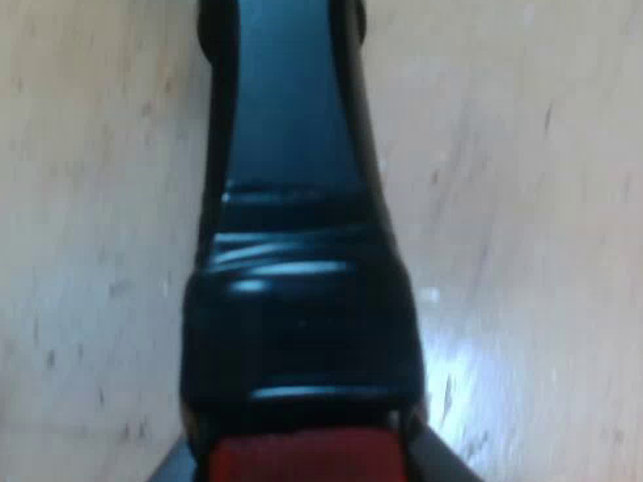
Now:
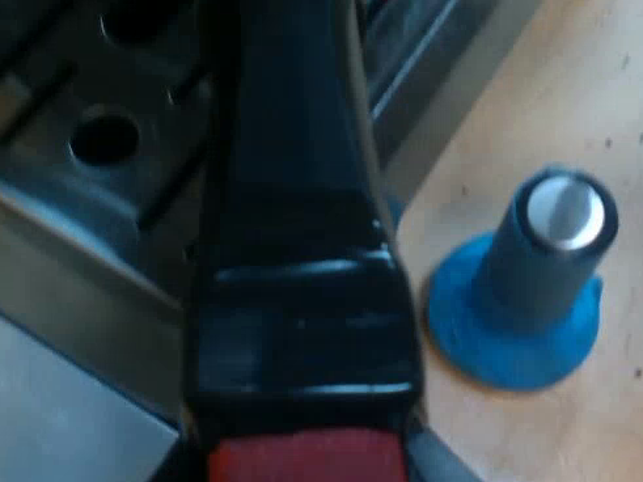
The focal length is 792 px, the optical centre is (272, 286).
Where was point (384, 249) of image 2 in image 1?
moved
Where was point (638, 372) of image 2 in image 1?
[51, 358]
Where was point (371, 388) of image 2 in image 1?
moved
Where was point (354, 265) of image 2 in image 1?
moved
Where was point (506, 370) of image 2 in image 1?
out of view
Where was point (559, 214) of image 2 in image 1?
out of view
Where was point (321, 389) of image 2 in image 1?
moved
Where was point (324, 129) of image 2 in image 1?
moved
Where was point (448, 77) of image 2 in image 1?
out of view
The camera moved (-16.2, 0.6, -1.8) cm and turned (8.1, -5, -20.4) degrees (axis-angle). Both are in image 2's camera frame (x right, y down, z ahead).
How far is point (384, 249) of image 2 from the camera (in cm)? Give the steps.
Match in image 1: it moved, so can't triangulate
Estimated depth ≈ 9.2 cm
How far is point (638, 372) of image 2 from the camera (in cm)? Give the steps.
Match in image 1: (51, 358)
Lens distortion: small
Without the rotation = (51, 358) rotated by (-8.1, 5, 20.4) degrees = (89, 398)
Shift in x = 89 - 638 = -549 px
Pixels from centre = 89 - 272 = -183 px
Depth = (focal length · move right - pixels from centre · move ahead) / shift = (792 · (-16.2) - (-183) · (-1.8)) / (-549) = (-12830.4 - 329.4) / (-549) = -13159.8 / (-549) = 24.0 cm
